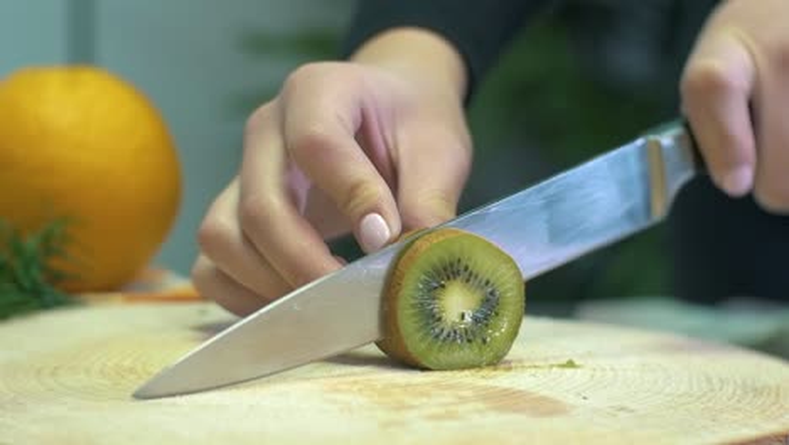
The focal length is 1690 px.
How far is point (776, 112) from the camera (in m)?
0.622
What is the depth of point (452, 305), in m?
0.546
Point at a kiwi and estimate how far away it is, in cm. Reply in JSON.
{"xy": [450, 302], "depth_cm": 54.6}
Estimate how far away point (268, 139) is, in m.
0.605
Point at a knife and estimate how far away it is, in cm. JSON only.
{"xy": [503, 221], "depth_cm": 56.5}
